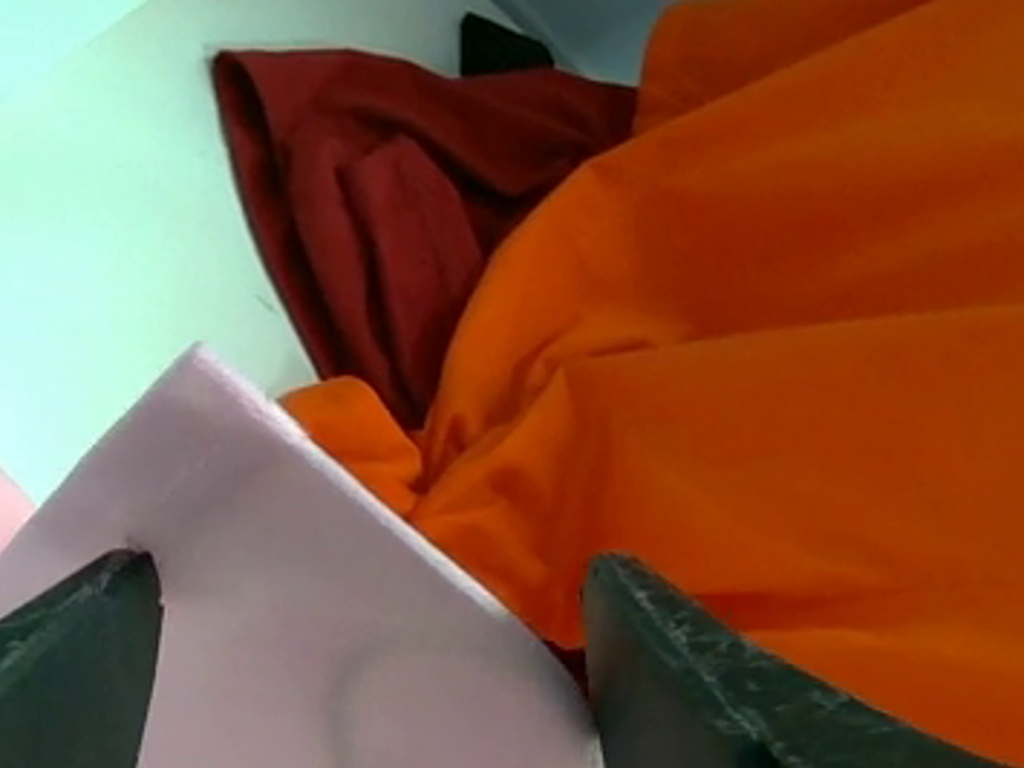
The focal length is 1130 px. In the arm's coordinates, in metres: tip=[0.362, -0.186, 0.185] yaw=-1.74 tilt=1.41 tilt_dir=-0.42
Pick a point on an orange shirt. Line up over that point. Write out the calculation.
Orange shirt: at (918, 345)
Spot straight below the gripper: (367, 572)
Error right in the picture ≈ 0.297 m
Error up in the picture ≈ 0.152 m
Picture right, in the arm's axes = (cos(yaw), sin(yaw)) = (cos(-1.74), sin(-1.74)) = (-0.168, -0.986)
Picture up, in the arm's axes = (-sin(yaw), cos(yaw)) = (0.986, -0.168)
Move = error right × picture right + error up × picture up = 0.297 × (-0.168, -0.986) + 0.152 × (0.986, -0.168) = (0.100, -0.318) m
Goal = tip + move = (0.362, -0.186) + (0.100, -0.318) = (0.462, -0.504) m
Distance to move = √(0.100² + (-0.318)²) = 0.333 m
Already lined up (within 0.02 m)? 0.333 ≥ 0.02, so no
